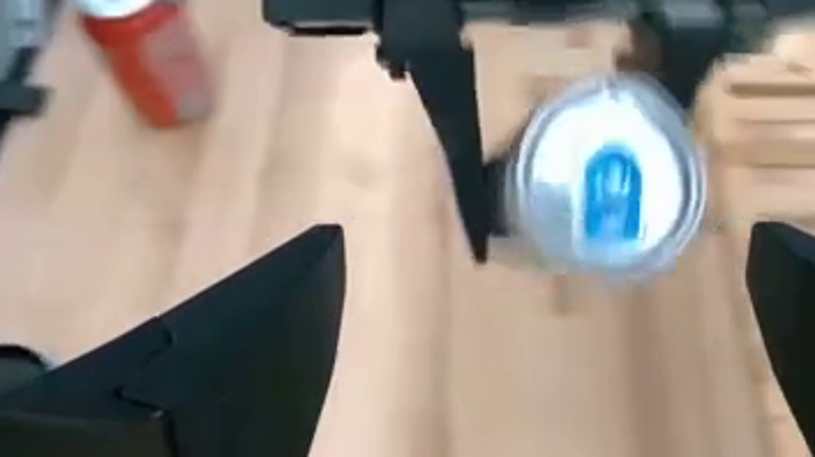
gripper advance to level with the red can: 14.8 inches
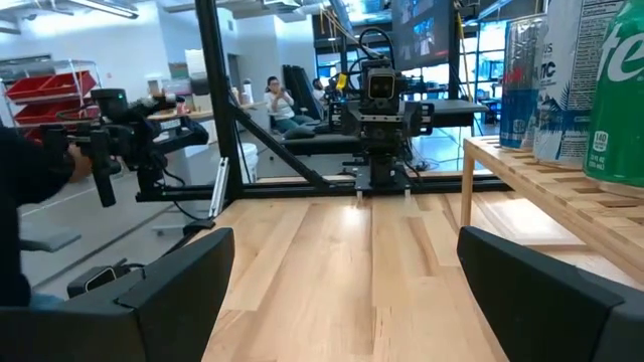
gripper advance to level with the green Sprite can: 4.2 inches
